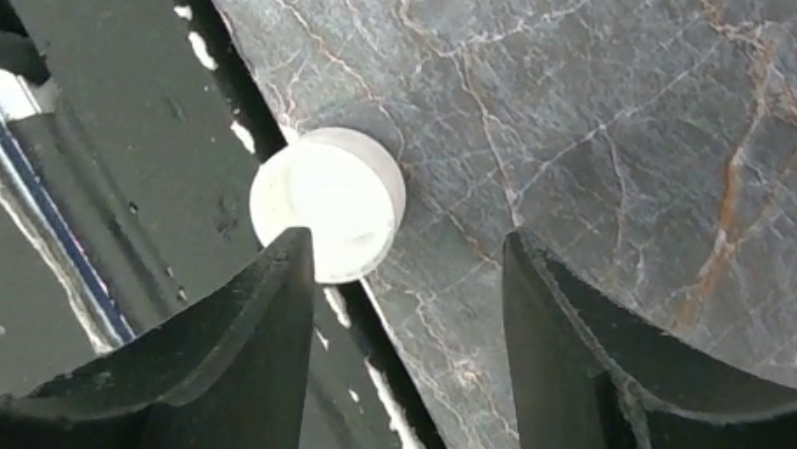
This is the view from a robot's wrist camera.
Am I to the right of the black rail @ 28,86, meaning I should slide left?
A) No
B) Yes
Answer: B
Left or right of the claw is the whitish cap @ 331,198?
A) right
B) left
Answer: B
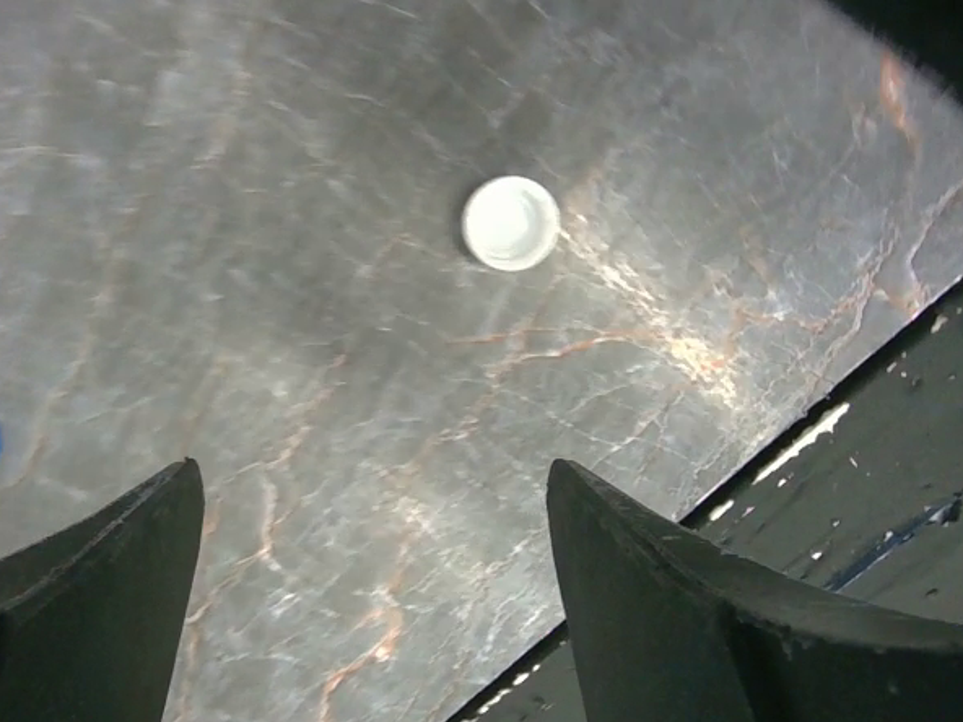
Am I to the right of the black rail @ 919,472, meaning I should slide left?
A) Yes
B) No
Answer: B
Left or right of the claw is the whitish cap @ 511,221?
A) left
B) right
Answer: B
